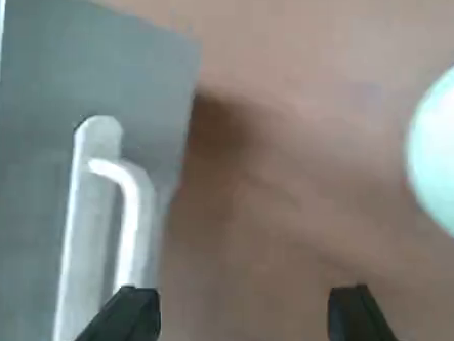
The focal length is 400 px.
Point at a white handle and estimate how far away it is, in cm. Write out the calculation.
Position in the image: (85, 288)
Edge pixels: (66, 228), (152, 238)
Size in the image = √((152 - 66)² + (238 - 228)²) = 87 px
Actual size ≈ 4.2 cm
Depth = focal length · actual size / size in the image = 400 · 4.2 / 87 = 19.3 cm
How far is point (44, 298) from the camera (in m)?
0.191
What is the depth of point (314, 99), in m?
0.409
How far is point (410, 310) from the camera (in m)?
0.398
